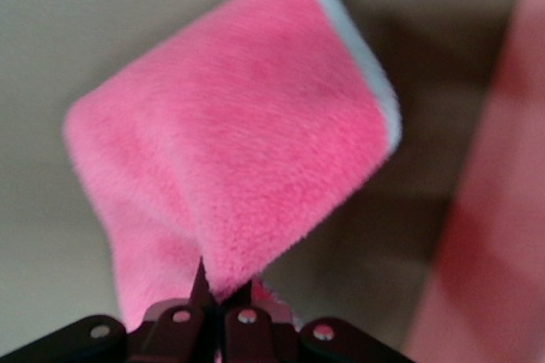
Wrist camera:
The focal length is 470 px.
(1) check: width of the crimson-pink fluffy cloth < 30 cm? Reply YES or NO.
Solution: YES
